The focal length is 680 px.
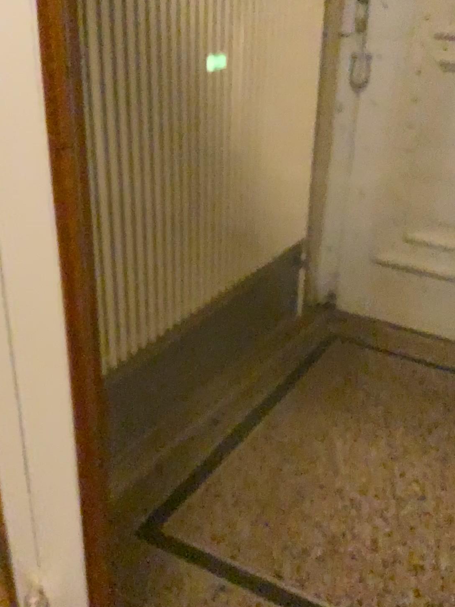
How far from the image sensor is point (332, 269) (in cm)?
318

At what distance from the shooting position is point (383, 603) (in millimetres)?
1730

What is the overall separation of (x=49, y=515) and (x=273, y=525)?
41.8 inches

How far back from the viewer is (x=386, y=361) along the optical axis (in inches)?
112

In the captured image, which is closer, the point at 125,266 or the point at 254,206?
the point at 125,266

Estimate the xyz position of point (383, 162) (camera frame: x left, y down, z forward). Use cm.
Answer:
(-68, -61, 295)

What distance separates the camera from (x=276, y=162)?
259cm

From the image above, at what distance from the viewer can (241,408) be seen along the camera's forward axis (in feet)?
8.25

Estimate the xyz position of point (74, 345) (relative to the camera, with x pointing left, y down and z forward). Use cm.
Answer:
(19, 5, 85)

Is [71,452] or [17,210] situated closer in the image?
[17,210]

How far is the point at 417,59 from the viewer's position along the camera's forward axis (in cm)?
272

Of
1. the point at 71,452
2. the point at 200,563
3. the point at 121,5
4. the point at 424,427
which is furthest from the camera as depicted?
the point at 424,427

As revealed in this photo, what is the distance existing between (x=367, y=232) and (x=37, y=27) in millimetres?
2511

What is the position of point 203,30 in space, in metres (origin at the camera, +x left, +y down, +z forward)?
(0.07, -0.78, 1.95)

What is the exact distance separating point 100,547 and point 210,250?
139 centimetres

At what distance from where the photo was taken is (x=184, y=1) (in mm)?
1835

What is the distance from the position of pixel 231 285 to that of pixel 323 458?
722 mm

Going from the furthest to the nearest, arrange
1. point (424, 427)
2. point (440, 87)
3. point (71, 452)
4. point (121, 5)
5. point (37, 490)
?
point (440, 87), point (424, 427), point (121, 5), point (37, 490), point (71, 452)

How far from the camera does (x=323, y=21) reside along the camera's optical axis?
2633mm

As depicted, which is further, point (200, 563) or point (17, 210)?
point (200, 563)

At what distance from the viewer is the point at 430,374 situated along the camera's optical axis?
2781 millimetres

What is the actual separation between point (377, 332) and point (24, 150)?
2.45 metres

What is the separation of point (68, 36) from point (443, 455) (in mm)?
1968
